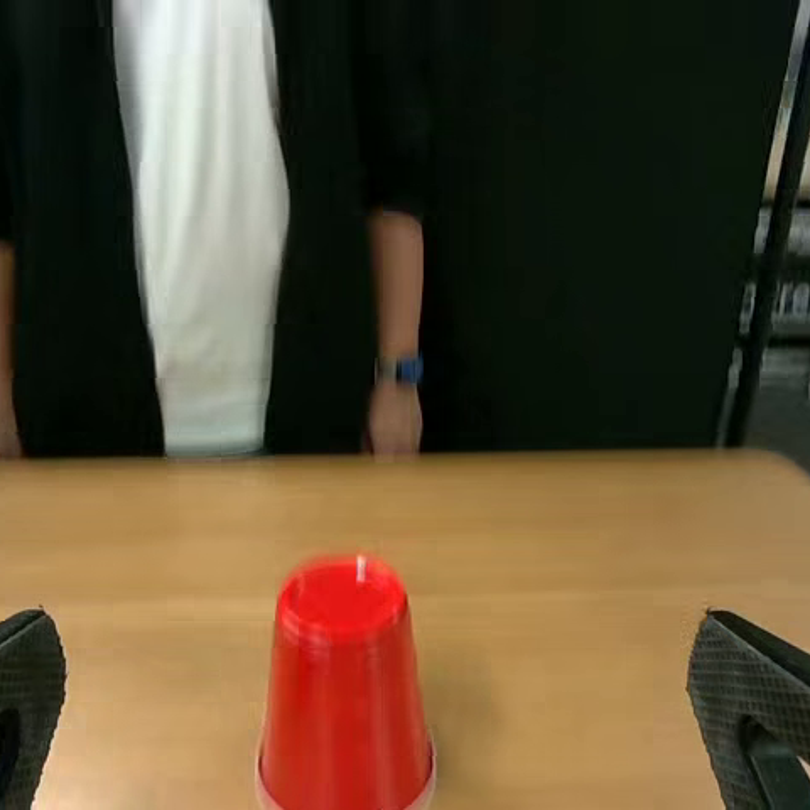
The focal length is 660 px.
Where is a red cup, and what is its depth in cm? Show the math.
Pixel: (346, 746)
Edge pixels: (270, 683), (417, 683)
Size in pixels = 417 - 270 = 147 px
Real size ≈ 7.1 cm
Distance from the camera = focal length · real size / size in pixels = 660 · 7.1 / 147 = 31.9 cm
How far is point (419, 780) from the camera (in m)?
0.334
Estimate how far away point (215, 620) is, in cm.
46.4
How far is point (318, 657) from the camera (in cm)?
29.4
